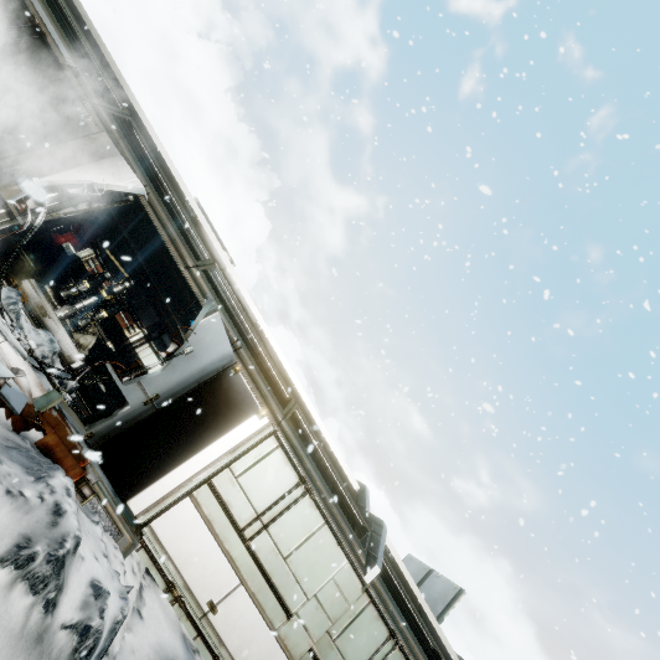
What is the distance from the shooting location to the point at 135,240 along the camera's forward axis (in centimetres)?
1345

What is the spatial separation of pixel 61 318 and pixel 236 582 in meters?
9.75

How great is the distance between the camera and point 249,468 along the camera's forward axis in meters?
7.35

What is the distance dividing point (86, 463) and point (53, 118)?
5983 mm

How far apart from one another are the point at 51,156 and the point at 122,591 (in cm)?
647

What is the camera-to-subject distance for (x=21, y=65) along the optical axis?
21.4ft

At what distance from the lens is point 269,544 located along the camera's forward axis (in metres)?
7.35

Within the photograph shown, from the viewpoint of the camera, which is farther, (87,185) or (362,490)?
(362,490)

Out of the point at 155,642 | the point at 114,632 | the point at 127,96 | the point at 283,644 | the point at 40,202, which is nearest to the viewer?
the point at 114,632

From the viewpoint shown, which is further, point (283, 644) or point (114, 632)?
point (283, 644)

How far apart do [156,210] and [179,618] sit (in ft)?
23.6

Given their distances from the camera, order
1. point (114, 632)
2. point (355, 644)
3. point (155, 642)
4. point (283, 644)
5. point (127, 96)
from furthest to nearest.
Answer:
point (127, 96) > point (355, 644) > point (283, 644) > point (155, 642) > point (114, 632)

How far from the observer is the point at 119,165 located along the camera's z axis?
21.6 ft

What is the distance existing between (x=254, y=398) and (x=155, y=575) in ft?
10.5

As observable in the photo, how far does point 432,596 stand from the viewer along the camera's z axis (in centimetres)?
1622

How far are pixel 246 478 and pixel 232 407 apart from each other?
1.29 m

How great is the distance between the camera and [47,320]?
11601mm

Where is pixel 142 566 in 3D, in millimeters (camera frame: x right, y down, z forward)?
(-3005, 3736, 6383)

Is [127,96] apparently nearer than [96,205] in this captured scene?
No

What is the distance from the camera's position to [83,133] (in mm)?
6985

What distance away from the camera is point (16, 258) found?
11.5 m

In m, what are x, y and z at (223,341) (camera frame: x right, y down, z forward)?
(-1.93, 0.20, 7.09)

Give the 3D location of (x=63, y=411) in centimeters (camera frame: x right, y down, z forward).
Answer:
(-392, 118, 578)
